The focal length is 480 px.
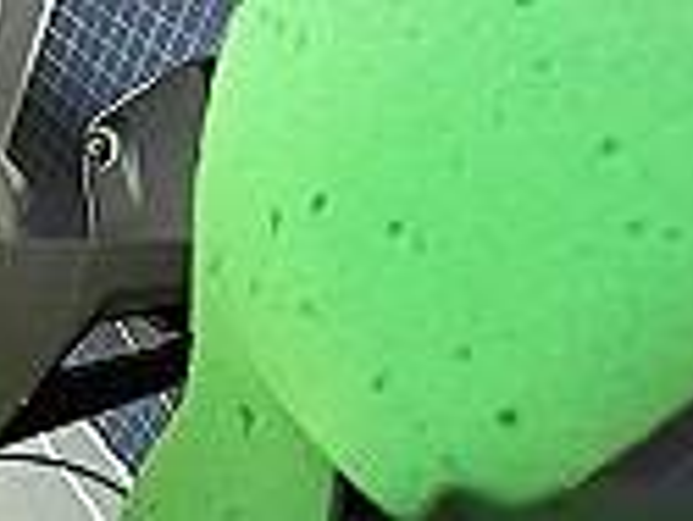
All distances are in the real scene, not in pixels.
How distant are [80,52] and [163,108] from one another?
2.067ft

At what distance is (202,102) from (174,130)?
1.93 inches

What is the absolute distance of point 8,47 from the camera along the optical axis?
1.02 meters

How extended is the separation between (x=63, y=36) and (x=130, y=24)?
0.21m

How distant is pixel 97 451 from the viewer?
1.04m

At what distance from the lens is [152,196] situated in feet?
1.90

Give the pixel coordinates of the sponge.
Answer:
(490, 241)

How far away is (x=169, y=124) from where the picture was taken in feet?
1.87

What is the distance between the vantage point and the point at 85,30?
3.287 ft

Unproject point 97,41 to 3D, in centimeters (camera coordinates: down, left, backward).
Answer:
(-47.0, 53.4, -99.3)

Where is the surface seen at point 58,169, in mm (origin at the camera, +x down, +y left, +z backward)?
(-215, 674, -1076)

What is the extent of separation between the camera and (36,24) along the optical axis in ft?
3.41

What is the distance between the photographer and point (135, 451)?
1018 millimetres

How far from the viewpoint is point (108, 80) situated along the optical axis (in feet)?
3.24

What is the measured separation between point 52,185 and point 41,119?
0.16m
